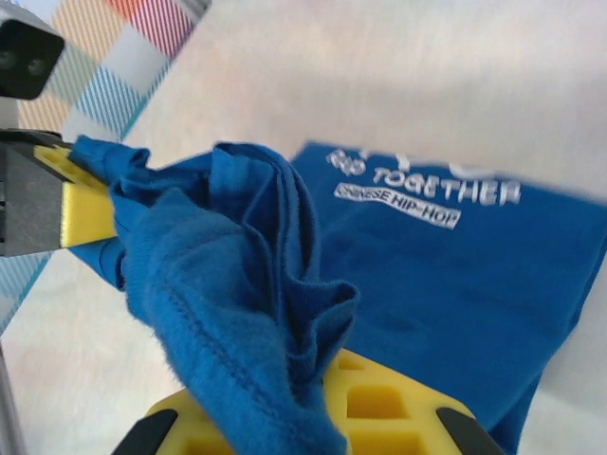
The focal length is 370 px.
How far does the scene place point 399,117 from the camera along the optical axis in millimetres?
327

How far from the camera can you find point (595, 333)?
0.655 ft

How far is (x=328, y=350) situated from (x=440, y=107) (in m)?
0.283

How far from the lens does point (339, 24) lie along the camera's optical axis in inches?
16.71

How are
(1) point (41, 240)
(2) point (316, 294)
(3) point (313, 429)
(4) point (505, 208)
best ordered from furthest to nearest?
(4) point (505, 208) → (1) point (41, 240) → (2) point (316, 294) → (3) point (313, 429)

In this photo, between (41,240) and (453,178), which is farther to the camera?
(453,178)

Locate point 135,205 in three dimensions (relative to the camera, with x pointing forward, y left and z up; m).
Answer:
(0.167, 0.074, 0.011)

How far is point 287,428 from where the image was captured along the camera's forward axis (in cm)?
5.6

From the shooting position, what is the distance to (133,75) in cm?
67.0

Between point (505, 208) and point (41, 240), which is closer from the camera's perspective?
point (41, 240)

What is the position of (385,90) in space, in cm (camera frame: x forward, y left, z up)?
(34.8, -8.1, 13.0)

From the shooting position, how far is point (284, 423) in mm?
55

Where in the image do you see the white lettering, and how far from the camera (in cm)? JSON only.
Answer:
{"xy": [427, 190], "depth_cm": 27.1}

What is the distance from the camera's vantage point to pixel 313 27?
0.450 m

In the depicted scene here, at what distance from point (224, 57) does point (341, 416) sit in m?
0.572

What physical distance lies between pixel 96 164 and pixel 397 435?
0.193 meters

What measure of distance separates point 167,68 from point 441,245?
2.157 feet

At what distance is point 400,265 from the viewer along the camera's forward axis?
9.91 inches
